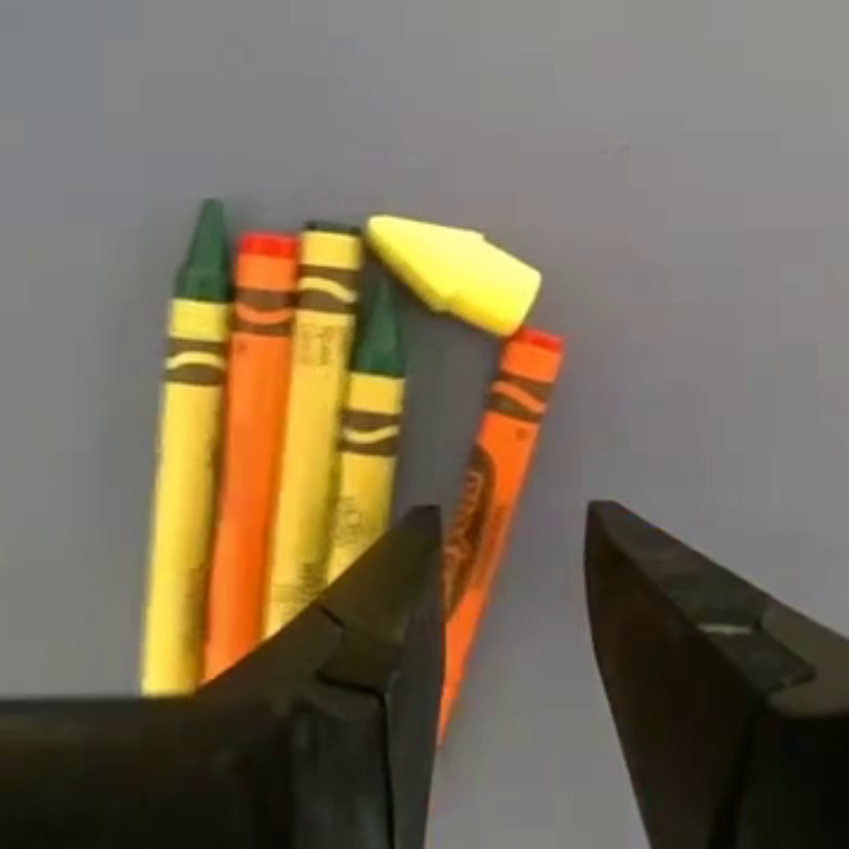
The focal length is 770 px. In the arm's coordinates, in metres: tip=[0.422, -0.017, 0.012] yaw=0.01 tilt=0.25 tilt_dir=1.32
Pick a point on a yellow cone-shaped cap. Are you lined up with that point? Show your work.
Yellow cone-shaped cap: at (475, 284)
Spot straight below the gripper: (503, 534)
Gap right in the picture ≈ -0.005 m
Gap up in the picture ≈ 0.038 m
Picture right, in the arm's axes = (cos(yaw), sin(yaw)) = (cos(0.01), sin(0.01)) = (1.000, 0.010)
Picture up, in the arm's axes = (-sin(yaw), cos(yaw)) = (-0.010, 1.000)
Move = gap right × picture right + gap up × picture up = -0.005 × (1.000, 0.010) + 0.038 × (-0.010, 1.000) = (-0.005, 0.038) m
Goal = tip + move = (0.422, -0.017) + (-0.005, 0.038) = (0.417, 0.021) m
Distance to move = √((-0.005)² + 0.038²) = 0.038 m
Lined up (within 0.02 m)? 0.038 ≥ 0.02, so no
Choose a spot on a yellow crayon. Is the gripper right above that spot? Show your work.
Yellow crayon: at (201, 286)
Spot straight below the gripper: (503, 534)
Gap right in the picture ≈ -0.044 m
Gap up in the picture ≈ 0.037 m
Picture right, in the arm's axes = (cos(yaw), sin(yaw)) = (cos(0.01), sin(0.01)) = (1.000, 0.010)
Picture up, in the arm's axes = (-sin(yaw), cos(yaw)) = (-0.010, 1.000)
Move = gap right × picture right + gap up × picture up = -0.044 × (1.000, 0.010) + 0.037 × (-0.010, 1.000) = (-0.044, 0.037) m
Goal = tip + move = (0.422, -0.017) + (-0.044, 0.037) = (0.378, 0.020) m
Distance to move = √((-0.044)² + 0.037²) = 0.057 m
Lined up (within 0.02 m)? 0.057 ≥ 0.02, so no
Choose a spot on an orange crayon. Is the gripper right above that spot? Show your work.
Orange crayon: at (531, 350)
Spot straight below the gripper: (503, 534)
Gap right in the picture ≈ 0.004 m
Gap up in the picture ≈ 0.029 m
Picture right, in the arm's axes = (cos(yaw), sin(yaw)) = (cos(0.01), sin(0.01)) = (1.000, 0.010)
Picture up, in the arm's axes = (-sin(yaw), cos(yaw)) = (-0.010, 1.000)
Move = gap right × picture right + gap up × picture up = 0.004 × (1.000, 0.010) + 0.029 × (-0.010, 1.000) = (0.004, 0.029) m
Goal = tip + move = (0.422, -0.017) + (0.004, 0.029) = (0.426, 0.012) m
Distance to move = √(0.004² + 0.029²) = 0.029 m
Lined up (within 0.02 m)? 0.029 ≥ 0.02, so no
